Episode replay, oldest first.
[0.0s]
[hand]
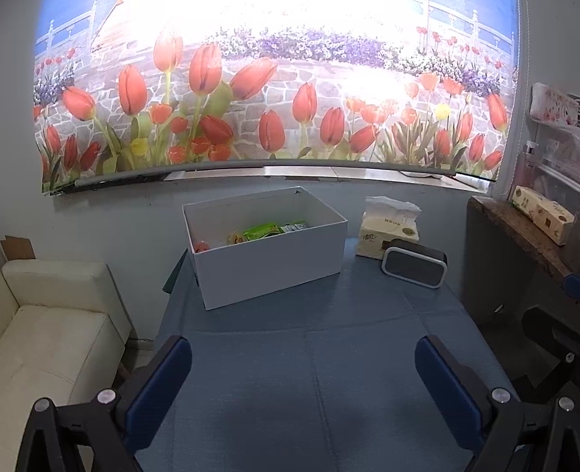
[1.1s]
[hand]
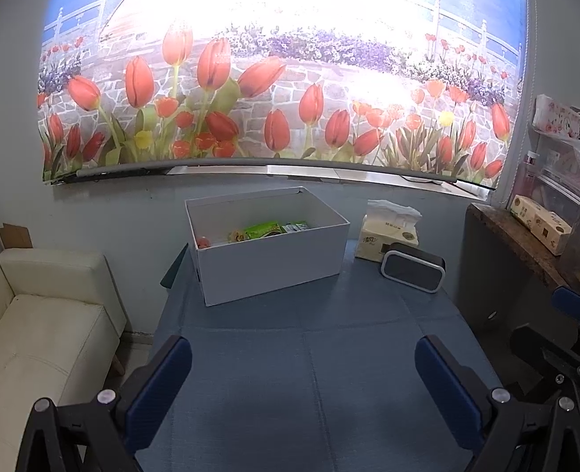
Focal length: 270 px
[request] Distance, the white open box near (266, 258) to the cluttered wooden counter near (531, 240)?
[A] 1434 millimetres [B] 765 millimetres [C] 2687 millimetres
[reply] B
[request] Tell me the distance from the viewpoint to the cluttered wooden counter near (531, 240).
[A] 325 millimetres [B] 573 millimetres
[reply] B
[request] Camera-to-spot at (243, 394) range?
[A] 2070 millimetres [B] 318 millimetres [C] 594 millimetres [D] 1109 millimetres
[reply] B
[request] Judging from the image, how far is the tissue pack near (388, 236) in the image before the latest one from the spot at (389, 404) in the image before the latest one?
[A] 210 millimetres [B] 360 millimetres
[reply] B
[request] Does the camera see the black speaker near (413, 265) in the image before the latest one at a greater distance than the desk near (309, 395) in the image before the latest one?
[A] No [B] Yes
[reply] B
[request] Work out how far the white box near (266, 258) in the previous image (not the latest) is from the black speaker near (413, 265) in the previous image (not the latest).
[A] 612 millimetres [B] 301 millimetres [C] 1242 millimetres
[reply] B
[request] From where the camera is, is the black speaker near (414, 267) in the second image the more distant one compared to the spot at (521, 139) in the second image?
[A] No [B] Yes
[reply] A
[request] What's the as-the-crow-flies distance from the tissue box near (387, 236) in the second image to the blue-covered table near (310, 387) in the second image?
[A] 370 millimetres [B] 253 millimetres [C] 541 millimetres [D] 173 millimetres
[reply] A
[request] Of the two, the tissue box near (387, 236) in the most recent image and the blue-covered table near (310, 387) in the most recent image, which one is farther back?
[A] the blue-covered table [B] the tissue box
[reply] B
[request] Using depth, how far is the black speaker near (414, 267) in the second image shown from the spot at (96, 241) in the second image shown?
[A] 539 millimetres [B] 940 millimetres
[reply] B
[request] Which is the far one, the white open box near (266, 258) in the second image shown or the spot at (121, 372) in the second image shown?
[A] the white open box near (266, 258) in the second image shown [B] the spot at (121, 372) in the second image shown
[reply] B
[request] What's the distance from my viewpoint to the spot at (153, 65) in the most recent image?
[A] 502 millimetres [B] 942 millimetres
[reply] A
